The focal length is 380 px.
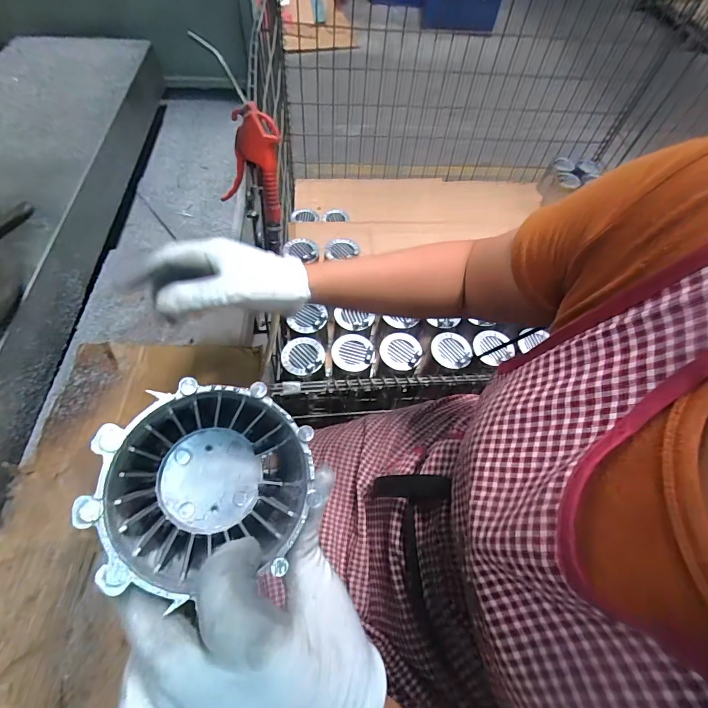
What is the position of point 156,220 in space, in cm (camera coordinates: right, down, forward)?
(-33.8, -22.8, 65.8)

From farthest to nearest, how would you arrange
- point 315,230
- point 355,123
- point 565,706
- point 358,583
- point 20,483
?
point 355,123
point 315,230
point 358,583
point 20,483
point 565,706

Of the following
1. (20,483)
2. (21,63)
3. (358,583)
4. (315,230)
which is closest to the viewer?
(20,483)

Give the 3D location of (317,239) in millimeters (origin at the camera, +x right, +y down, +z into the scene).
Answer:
(-107, -337, 1131)

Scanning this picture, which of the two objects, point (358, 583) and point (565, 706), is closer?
point (565, 706)

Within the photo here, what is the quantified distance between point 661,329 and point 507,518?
13.0 cm

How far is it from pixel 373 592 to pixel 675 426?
1.278 feet

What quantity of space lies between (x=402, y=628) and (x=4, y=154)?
79.1 centimetres

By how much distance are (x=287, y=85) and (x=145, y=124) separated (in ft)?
1.92

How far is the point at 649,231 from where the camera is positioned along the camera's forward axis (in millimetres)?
209

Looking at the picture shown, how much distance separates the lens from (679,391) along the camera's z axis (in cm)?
18.4

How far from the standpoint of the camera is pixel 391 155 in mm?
1406

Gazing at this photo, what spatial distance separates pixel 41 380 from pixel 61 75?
0.57 meters

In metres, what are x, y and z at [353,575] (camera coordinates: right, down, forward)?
(-0.001, 0.266, 0.462)

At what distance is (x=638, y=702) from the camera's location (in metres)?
0.17

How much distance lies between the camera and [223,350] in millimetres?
436

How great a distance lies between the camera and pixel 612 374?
0.21 m

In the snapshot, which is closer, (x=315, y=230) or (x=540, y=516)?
(x=540, y=516)

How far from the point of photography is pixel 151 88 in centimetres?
76.7

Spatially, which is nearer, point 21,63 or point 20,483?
point 20,483

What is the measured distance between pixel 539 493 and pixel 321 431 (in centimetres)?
42.6

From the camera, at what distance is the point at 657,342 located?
0.20m

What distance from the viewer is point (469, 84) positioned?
45.38 inches
